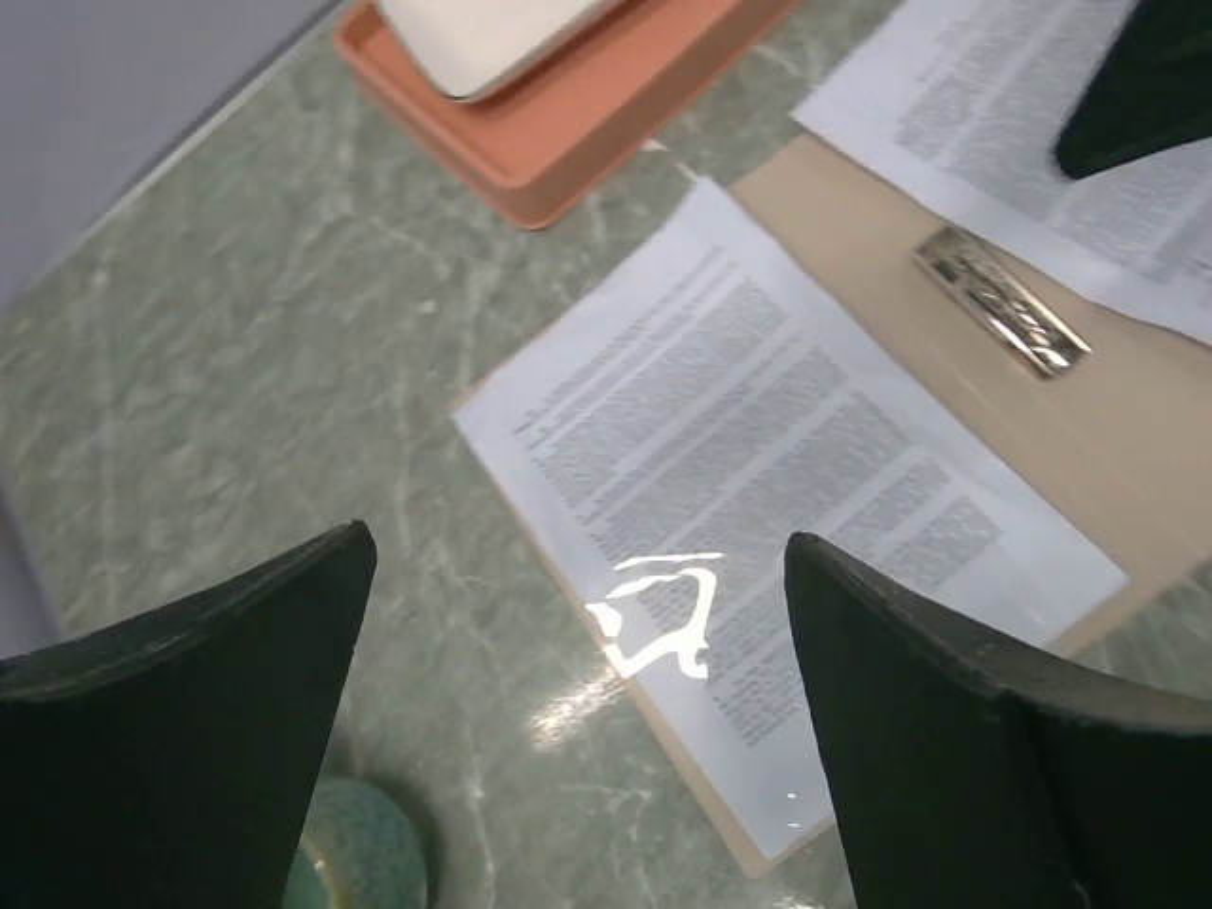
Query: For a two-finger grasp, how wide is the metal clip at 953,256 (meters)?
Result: It's about 0.030 meters across.
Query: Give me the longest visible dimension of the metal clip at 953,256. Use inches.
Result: Roughly 3.9 inches at its longest.
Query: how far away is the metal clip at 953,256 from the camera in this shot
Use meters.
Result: Its depth is about 0.397 meters.
